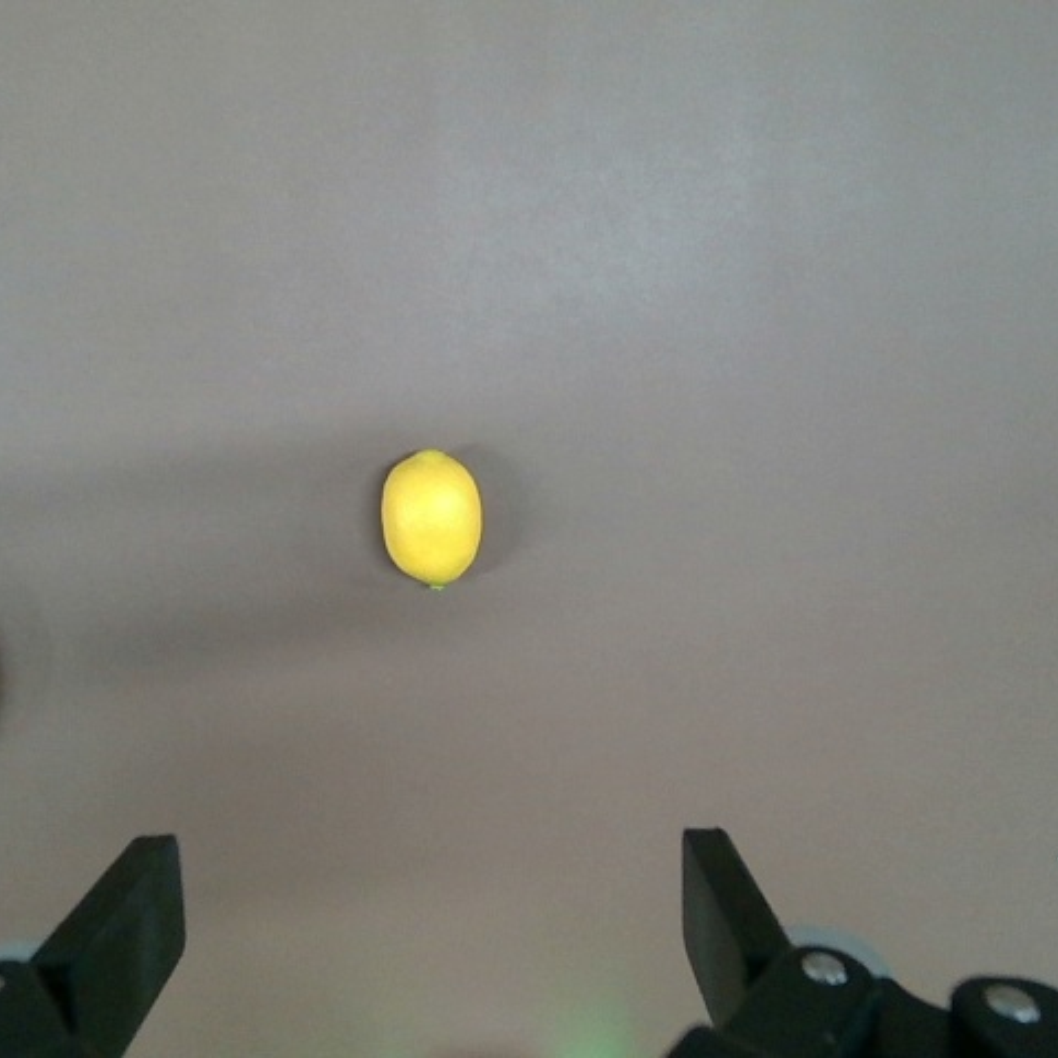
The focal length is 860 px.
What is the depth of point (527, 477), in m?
0.578
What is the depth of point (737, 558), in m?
0.596
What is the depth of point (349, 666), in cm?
60.8
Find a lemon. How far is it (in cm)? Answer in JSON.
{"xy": [428, 494], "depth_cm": 53.4}
